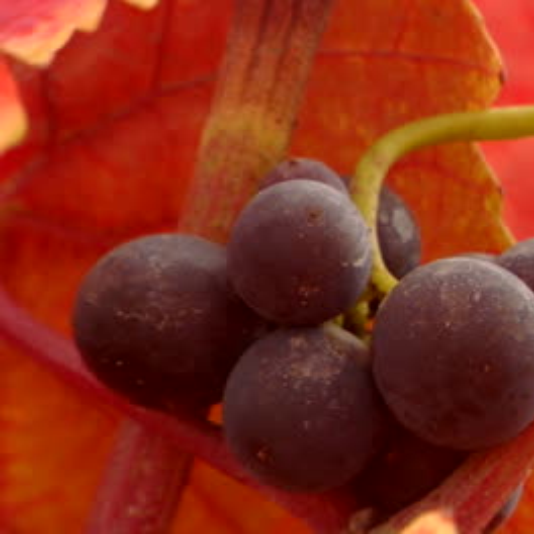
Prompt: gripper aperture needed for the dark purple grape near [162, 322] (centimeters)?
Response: 1.4 cm.

